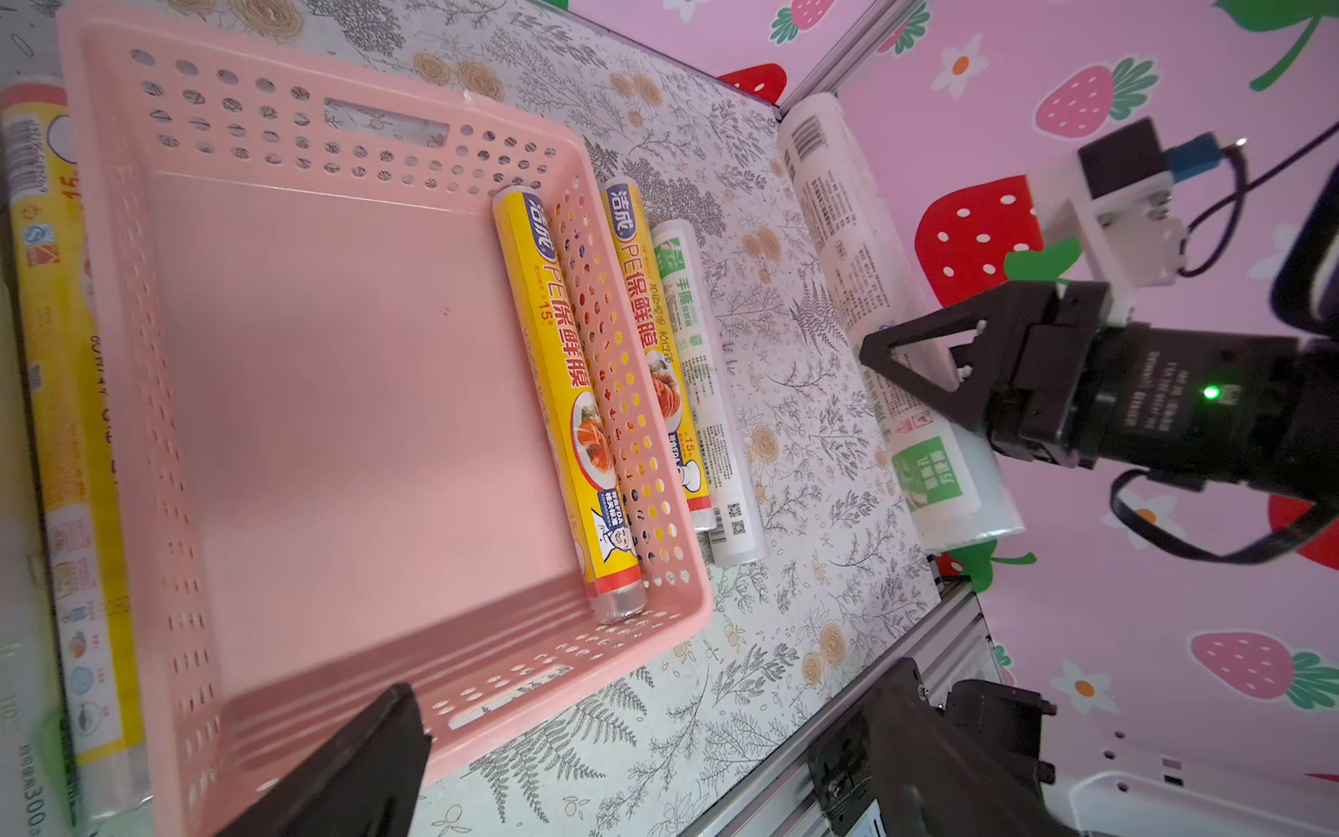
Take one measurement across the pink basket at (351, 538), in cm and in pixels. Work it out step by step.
True size ≈ 34.3 cm
Edge pixels: (354, 67), (442, 776)
Apparent size = sqrt((442 - 354)^2 + (776 - 67)^2) = 714 px
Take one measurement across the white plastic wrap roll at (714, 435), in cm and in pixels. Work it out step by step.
True size ≈ 28.6 cm
Edge pixels: (671, 220), (741, 563)
Apparent size = sqrt((741 - 671)^2 + (563 - 220)^2) = 350 px
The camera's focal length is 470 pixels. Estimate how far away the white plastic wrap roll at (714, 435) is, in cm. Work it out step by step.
Distance = focal length * true size / apparent size = 470 * 28.6 / 350 = 38.4 cm
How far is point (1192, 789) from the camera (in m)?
0.298
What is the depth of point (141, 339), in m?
0.201
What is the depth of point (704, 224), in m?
0.523
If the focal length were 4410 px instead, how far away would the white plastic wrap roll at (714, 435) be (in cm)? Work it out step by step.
Distance = focal length * true size / apparent size = 4410 * 28.6 / 350 = 360.4 cm
